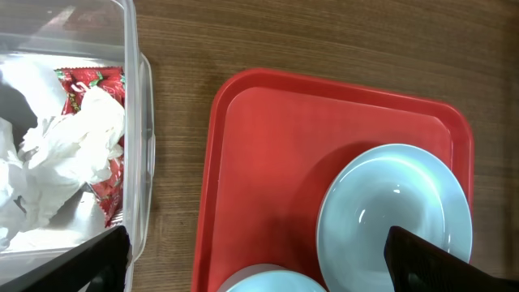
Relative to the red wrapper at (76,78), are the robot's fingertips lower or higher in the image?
The robot's fingertips are lower in the image.

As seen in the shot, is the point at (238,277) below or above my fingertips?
In the shot, the point at (238,277) is below the fingertips.

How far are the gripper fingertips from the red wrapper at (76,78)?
8.1 inches, roughly.

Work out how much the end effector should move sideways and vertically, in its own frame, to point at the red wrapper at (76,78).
The gripper should go 5.8 inches to the left and 1.2 inches up.

